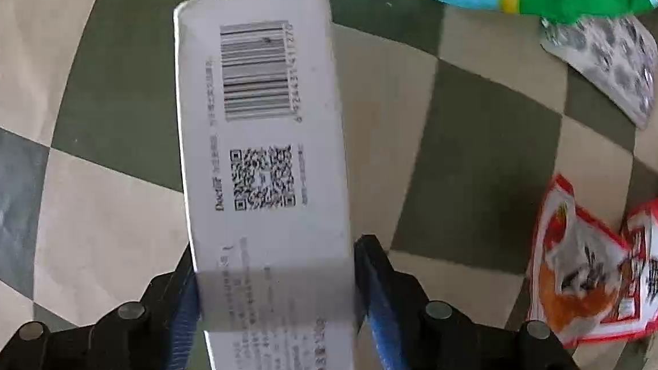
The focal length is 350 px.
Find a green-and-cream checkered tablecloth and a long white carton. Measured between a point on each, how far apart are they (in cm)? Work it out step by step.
Green-and-cream checkered tablecloth: pixel (49, 82), depth ≈ 15.4 cm
Long white carton: pixel (265, 129), depth ≈ 10.0 cm
Gap in the image plane ≈ 12.2 cm
Depth gap = 15.4 - 10.0 = 5.4 cm
Total distance = √(gap in the image plane² + depth gap²) = √(12.2² + 5.4²) = 13.3 cm
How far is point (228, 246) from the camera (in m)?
0.098
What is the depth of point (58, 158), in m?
0.155
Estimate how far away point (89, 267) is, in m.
0.156
